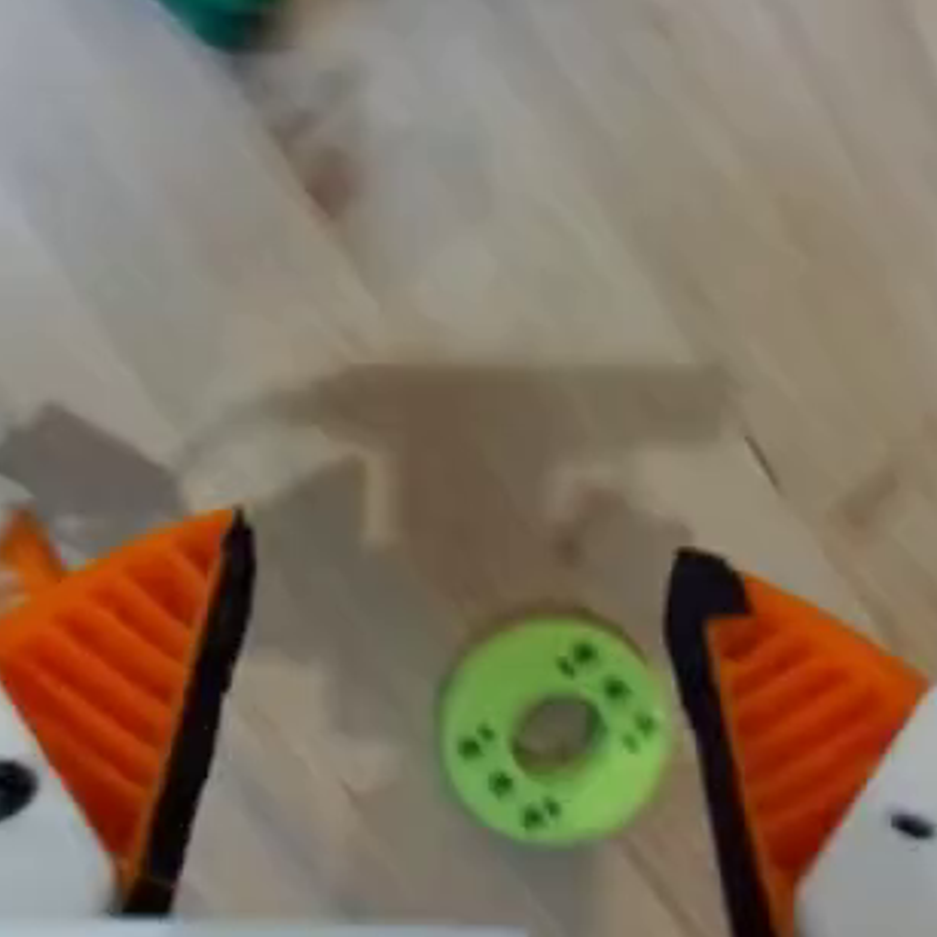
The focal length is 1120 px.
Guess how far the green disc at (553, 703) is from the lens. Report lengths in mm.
444 mm

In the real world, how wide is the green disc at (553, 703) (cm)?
8.8 cm

